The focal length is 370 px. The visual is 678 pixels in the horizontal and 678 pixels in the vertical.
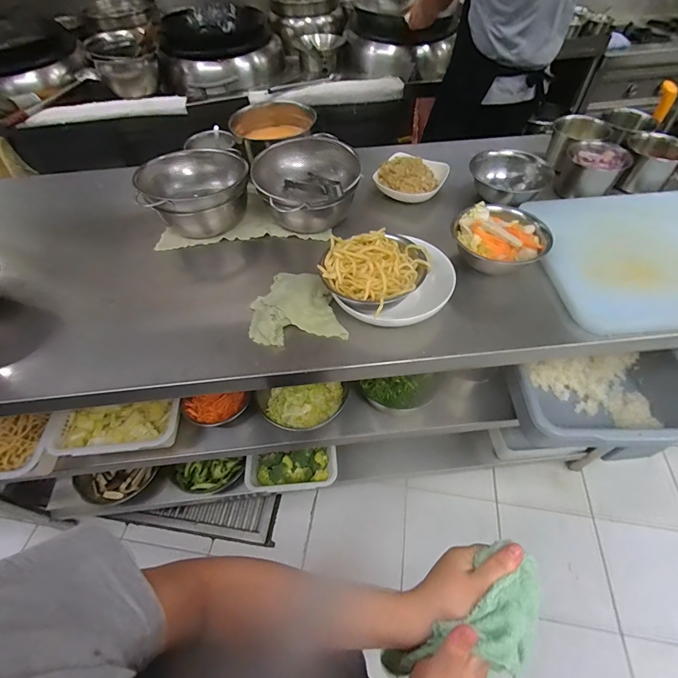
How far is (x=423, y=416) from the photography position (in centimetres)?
96.1

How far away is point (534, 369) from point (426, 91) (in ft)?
3.91

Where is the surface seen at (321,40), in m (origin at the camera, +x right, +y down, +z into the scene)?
(-0.081, -1.406, 1.731)

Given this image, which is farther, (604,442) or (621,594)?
(621,594)

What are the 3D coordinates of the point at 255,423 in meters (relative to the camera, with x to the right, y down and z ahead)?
(-0.213, 0.214, 0.935)

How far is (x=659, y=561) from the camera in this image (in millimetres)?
1176

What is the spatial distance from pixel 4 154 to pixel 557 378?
80.21 inches

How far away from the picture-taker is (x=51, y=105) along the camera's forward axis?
1354 millimetres

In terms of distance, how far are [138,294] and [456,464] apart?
110.5 cm

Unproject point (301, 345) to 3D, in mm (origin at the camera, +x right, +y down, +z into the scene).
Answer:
(-62, 11, 615)

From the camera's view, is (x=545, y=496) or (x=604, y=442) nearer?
(x=604, y=442)

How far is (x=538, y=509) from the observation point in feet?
4.12

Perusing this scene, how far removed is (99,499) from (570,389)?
1402 mm

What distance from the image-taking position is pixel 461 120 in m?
1.32

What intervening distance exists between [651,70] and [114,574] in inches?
99.31

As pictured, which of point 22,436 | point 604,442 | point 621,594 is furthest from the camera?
point 621,594

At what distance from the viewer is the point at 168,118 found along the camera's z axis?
4.744ft

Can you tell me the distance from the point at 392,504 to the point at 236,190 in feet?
3.55

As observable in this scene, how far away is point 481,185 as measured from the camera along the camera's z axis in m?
0.84

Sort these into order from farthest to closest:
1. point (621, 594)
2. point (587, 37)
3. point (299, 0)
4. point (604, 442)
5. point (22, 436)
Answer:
point (299, 0)
point (587, 37)
point (621, 594)
point (22, 436)
point (604, 442)

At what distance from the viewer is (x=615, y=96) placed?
1.77 m

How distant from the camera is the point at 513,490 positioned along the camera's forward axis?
128.3 centimetres

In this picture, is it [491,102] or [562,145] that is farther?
[491,102]
